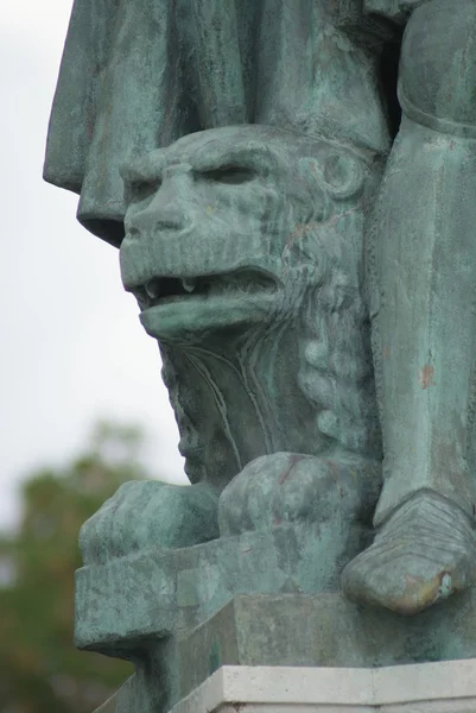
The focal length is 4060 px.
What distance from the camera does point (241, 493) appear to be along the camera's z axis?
318 inches

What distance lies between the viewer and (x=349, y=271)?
845 cm

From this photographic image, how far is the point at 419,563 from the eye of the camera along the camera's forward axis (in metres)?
7.26

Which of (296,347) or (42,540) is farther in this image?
(42,540)

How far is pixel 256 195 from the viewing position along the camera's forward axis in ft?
27.5

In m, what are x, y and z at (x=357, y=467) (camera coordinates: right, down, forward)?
(0.24, 0.23, 8.28)

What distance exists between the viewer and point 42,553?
36.1 m

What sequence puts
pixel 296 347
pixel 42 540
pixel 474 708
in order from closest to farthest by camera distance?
pixel 474 708, pixel 296 347, pixel 42 540

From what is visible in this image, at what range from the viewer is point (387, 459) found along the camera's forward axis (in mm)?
8016

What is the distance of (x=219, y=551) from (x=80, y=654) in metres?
25.5

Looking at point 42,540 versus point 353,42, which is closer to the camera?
point 353,42

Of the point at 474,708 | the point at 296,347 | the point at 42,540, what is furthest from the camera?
the point at 42,540

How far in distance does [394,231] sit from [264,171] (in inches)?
15.0

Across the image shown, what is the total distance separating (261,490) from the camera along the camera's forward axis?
8008mm

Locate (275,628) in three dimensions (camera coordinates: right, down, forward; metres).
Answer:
(0.07, 0.49, 7.36)

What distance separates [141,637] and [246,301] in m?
0.73

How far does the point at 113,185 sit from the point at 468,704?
245cm

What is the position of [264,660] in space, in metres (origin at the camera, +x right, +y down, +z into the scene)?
(0.05, 0.55, 7.30)

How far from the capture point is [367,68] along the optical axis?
885 cm

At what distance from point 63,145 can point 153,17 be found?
0.45 m

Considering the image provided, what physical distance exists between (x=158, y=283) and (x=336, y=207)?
0.41 meters

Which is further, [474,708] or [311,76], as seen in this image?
[311,76]

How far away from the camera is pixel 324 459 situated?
8.22 meters
